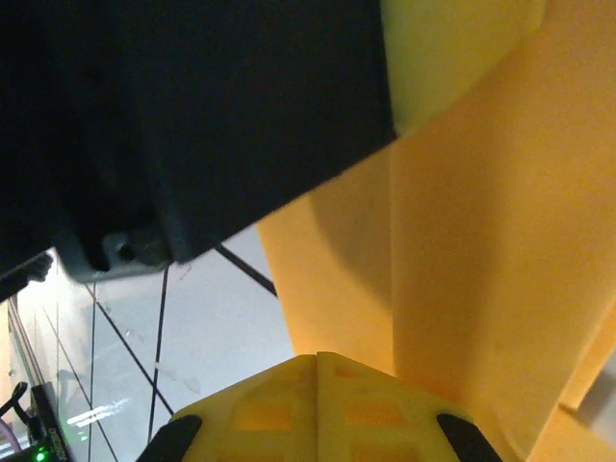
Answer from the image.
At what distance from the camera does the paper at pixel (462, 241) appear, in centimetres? 7.2 cm or so.
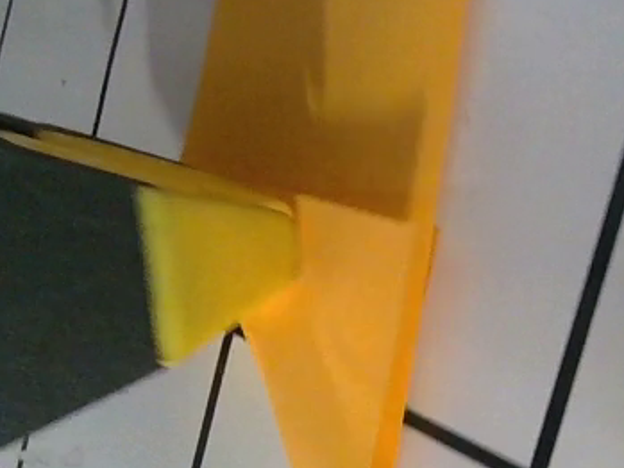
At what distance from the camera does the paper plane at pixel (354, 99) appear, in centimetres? 17.7 cm or so.
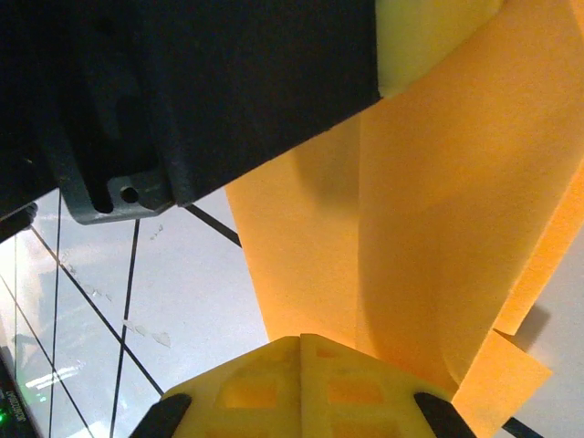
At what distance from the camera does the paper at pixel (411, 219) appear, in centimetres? 8.5 cm or so.
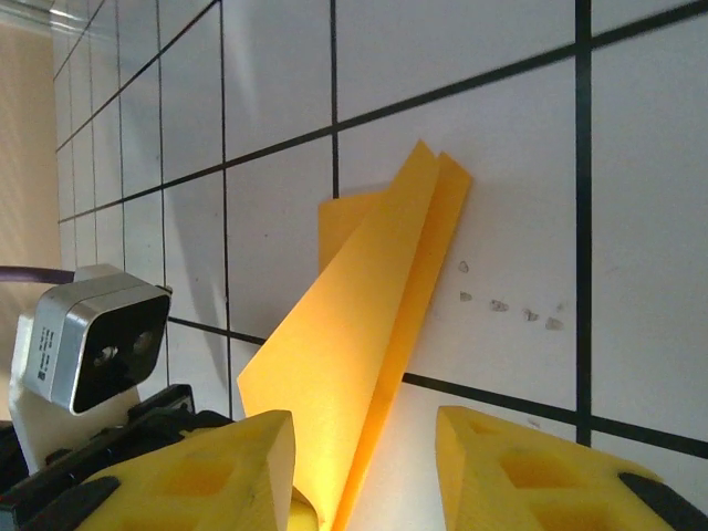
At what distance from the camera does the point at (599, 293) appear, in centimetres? 11.4 cm or so.
